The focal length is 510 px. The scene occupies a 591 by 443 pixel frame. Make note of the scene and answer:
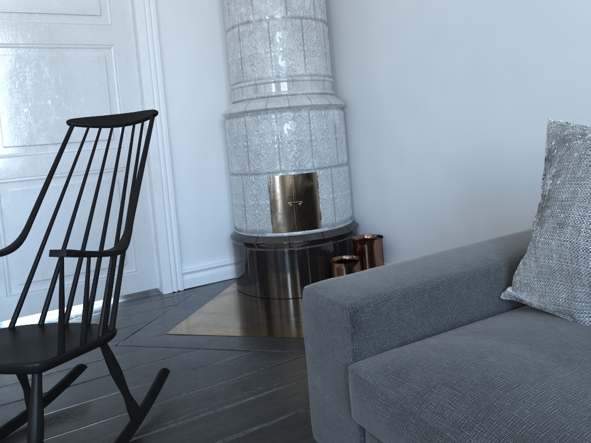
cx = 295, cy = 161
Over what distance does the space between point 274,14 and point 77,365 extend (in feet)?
6.21

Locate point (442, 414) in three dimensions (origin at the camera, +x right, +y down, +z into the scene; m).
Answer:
(0.26, 0.44, 0.88)

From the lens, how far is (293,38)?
275cm

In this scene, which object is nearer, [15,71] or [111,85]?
[15,71]

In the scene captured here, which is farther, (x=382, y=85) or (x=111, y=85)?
(x=111, y=85)

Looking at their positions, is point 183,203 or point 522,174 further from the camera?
point 183,203

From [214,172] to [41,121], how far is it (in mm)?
1014

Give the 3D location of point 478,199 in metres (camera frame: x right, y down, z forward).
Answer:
(0.80, 0.17, 2.23)

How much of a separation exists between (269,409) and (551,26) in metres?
1.66

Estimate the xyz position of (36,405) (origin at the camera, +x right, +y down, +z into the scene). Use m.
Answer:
(-0.60, 0.56, 1.17)

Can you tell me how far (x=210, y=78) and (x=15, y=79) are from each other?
3.53 ft

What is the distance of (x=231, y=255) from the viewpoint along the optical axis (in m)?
3.25

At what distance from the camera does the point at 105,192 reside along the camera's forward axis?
294 centimetres

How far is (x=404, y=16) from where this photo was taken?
2.53 m

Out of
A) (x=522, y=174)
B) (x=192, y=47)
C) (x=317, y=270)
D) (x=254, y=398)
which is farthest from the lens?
(x=192, y=47)

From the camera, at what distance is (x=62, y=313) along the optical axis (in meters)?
1.22

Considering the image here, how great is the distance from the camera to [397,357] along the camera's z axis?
1063 mm

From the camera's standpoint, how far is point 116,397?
5.86 feet

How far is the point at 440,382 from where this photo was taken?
0.94 meters

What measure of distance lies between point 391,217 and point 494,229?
0.69 metres

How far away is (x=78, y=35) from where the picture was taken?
113 inches

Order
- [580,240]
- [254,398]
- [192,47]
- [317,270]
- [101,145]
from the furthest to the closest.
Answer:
[192,47] → [101,145] → [317,270] → [254,398] → [580,240]

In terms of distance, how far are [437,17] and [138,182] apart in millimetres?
1535
